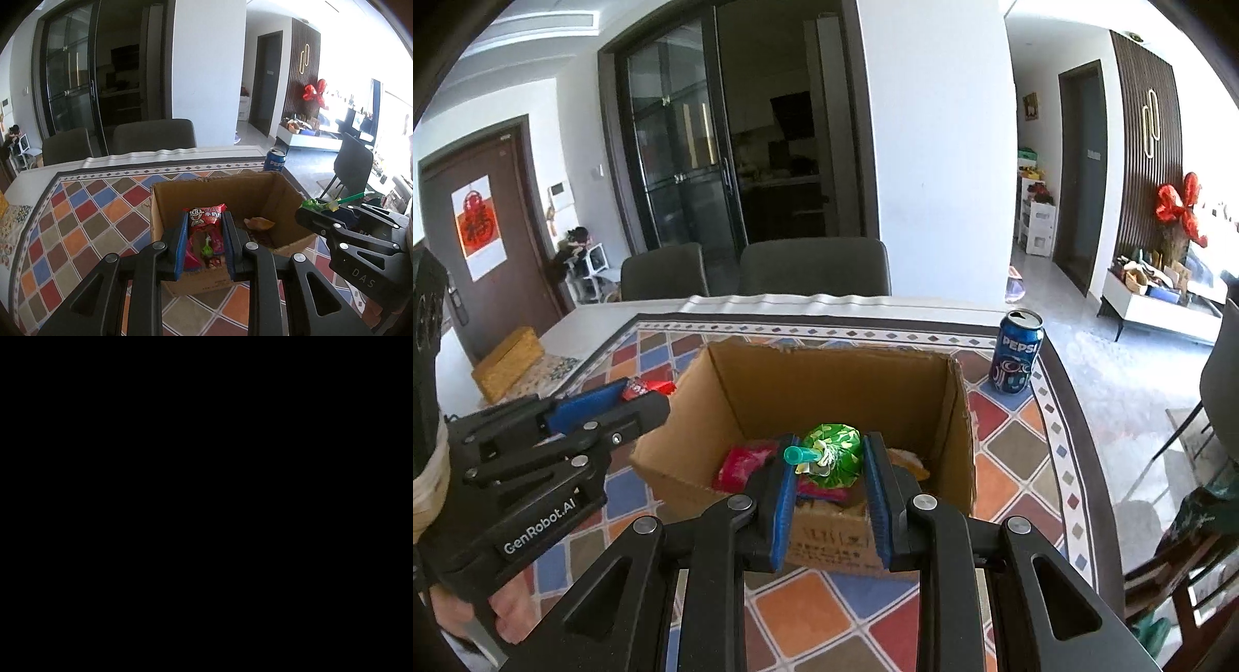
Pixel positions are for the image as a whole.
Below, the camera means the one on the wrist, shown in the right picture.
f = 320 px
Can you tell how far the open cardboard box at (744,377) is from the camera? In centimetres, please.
30.8 centimetres

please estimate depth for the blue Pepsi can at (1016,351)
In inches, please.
14.0 inches

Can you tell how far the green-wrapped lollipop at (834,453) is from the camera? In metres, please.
0.105 metres

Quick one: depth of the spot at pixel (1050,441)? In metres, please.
0.320 metres

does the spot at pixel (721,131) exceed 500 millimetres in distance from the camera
yes

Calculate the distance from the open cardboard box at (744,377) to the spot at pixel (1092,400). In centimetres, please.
171.6 centimetres

